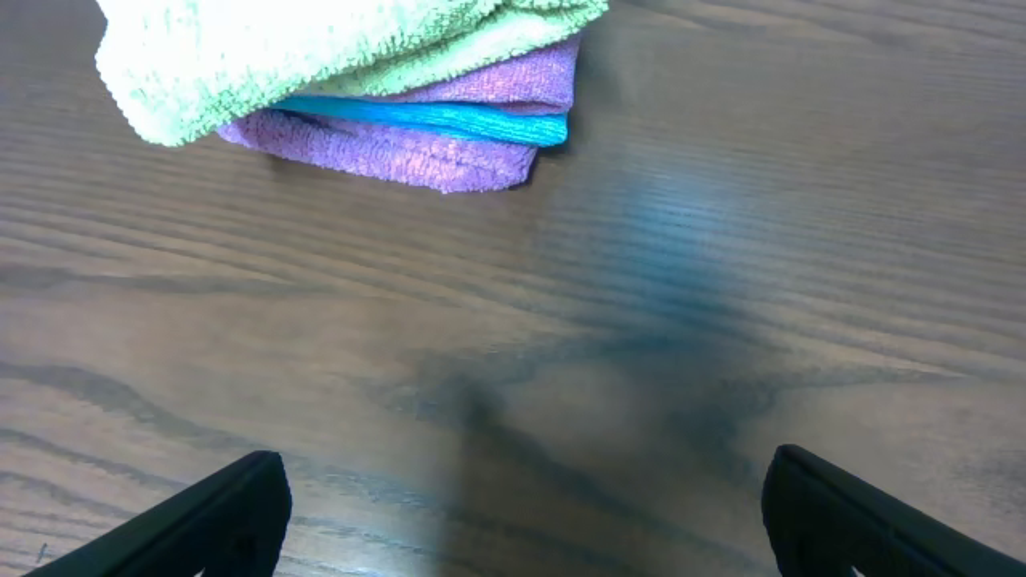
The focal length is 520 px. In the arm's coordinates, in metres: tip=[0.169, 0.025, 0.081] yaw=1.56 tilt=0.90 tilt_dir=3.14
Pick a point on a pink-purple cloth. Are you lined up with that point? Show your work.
Pink-purple cloth: at (424, 137)
Where the gripper would land if lowered straight down: (514, 503)
Offset right in the picture: about -0.042 m
Offset up in the picture: about 0.149 m
Picture right, in the arm's axes = (cos(yaw), sin(yaw)) = (cos(1.56), sin(1.56)) = (0.011, 1.000)
Picture up, in the arm's axes = (-sin(yaw), cos(yaw)) = (-1.000, 0.011)
Move = offset right * picture right + offset up * picture up = -0.042 * (0.011, 1.000) + 0.149 * (-1.000, 0.011) = (-0.149, -0.040) m
Target = tip + move = (0.169, 0.025) + (-0.149, -0.040) = (0.020, -0.015) m
Distance to move = sqrt((-0.149)^2 + (-0.040)^2) = 0.154 m
Lined up (within 0.02 m)? 0.154 >= 0.02, so no
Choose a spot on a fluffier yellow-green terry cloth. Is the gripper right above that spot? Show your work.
Fluffier yellow-green terry cloth: at (321, 58)
Where the gripper would land if lowered straight down: (514, 503)
Offset right in the picture: about -0.062 m
Offset up in the picture: about 0.124 m
Picture right, in the arm's axes = (cos(yaw), sin(yaw)) = (cos(1.56), sin(1.56)) = (0.011, 1.000)
Picture up, in the arm's axes = (-sin(yaw), cos(yaw)) = (-1.000, 0.011)
Move = offset right * picture right + offset up * picture up = -0.062 * (0.011, 1.000) + 0.124 * (-1.000, 0.011) = (-0.125, -0.061) m
Target = tip + move = (0.169, 0.025) + (-0.125, -0.061) = (0.044, -0.036) m
Distance to move = sqrt((-0.125)^2 + (-0.061)^2) = 0.139 m
Lined up (within 0.02 m)? 0.139 >= 0.02, so no
